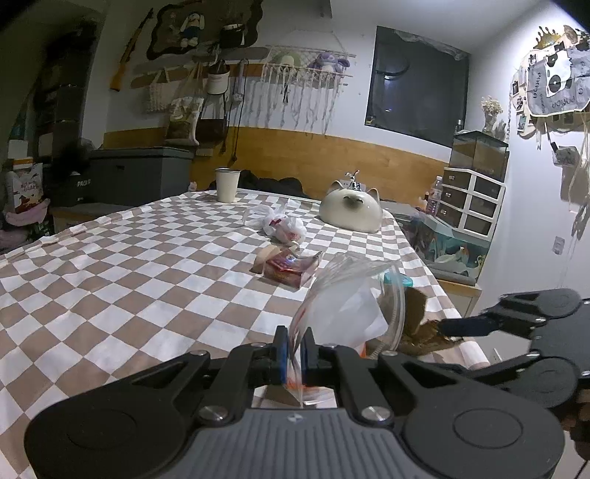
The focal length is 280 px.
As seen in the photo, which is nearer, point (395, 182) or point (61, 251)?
point (61, 251)

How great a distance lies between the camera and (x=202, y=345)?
0.231 metres

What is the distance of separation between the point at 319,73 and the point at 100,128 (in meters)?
1.878

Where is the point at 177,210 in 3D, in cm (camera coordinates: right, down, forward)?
(-31.1, -15.4, 67.1)

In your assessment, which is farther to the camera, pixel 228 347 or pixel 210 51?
pixel 210 51

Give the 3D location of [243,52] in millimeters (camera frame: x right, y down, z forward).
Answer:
(-345, -1463, 1411)

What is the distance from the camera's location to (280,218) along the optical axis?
1.752 feet

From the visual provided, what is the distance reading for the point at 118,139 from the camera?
177.6 cm

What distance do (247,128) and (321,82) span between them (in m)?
0.570

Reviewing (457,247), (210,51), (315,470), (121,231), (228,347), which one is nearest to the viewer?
(315,470)

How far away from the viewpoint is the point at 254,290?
0.341 meters

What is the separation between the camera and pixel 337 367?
3.49 inches

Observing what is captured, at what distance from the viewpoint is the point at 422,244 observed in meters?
1.268

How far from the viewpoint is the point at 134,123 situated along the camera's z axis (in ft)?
5.652

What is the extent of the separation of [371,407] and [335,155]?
172.4cm

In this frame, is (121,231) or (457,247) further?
(457,247)

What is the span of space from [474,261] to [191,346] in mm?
1328

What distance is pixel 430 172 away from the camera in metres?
1.526

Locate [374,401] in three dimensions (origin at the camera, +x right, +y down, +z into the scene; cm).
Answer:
(2.1, 3.5, 6.4)

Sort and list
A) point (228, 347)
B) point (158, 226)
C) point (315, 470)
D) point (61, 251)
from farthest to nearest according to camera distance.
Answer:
point (158, 226)
point (61, 251)
point (228, 347)
point (315, 470)

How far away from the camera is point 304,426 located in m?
0.055

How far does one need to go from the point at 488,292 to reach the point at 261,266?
3.829 ft

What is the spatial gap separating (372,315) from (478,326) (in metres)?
0.120
